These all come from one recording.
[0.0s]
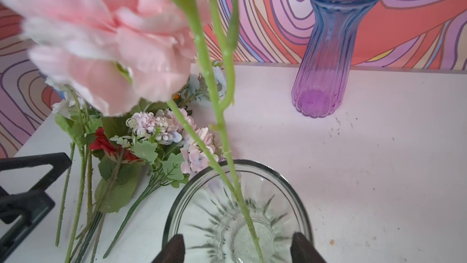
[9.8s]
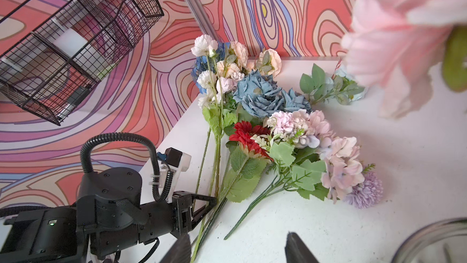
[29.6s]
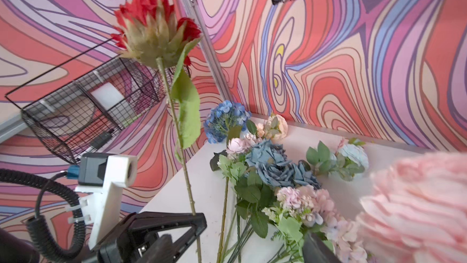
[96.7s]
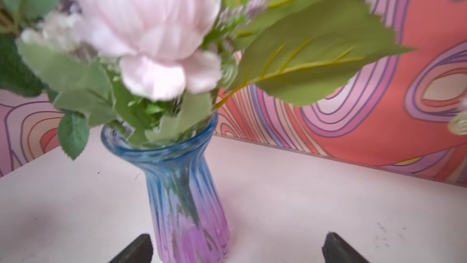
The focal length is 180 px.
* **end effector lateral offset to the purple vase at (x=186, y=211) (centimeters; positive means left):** 5.5
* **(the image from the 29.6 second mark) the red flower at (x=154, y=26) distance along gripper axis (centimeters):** 12.8
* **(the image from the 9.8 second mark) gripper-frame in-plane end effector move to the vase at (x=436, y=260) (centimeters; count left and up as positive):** -10.9, -1.1
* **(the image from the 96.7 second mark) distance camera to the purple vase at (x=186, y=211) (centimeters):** 19.8
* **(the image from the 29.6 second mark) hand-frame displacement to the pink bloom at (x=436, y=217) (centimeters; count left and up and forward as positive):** -8.6, 2.6, -0.8
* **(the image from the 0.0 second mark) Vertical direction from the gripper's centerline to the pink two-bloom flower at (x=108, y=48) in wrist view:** up
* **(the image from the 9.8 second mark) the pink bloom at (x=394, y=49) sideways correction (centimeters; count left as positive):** -5.0
